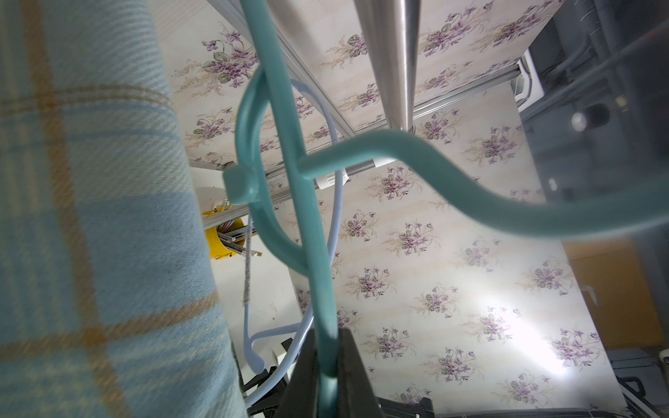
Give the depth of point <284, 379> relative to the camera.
48.9 cm
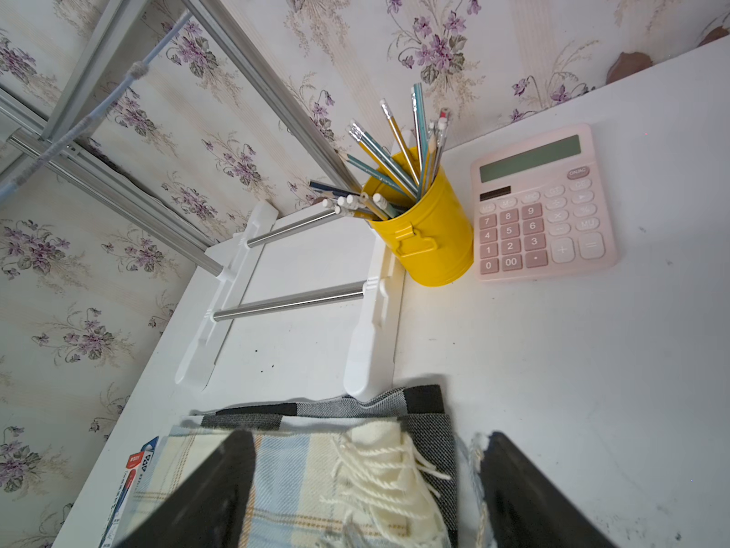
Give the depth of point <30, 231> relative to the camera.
62.0 cm
